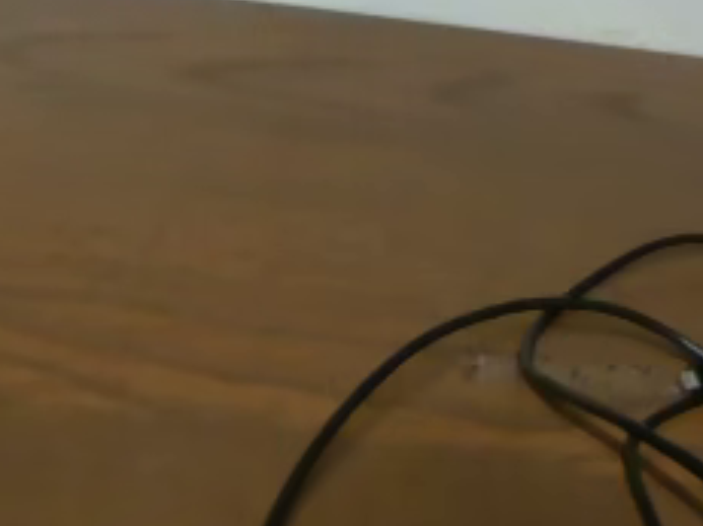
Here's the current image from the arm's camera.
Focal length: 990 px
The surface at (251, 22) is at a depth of 569mm.
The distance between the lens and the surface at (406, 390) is 343mm.
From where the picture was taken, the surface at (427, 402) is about 340mm away.
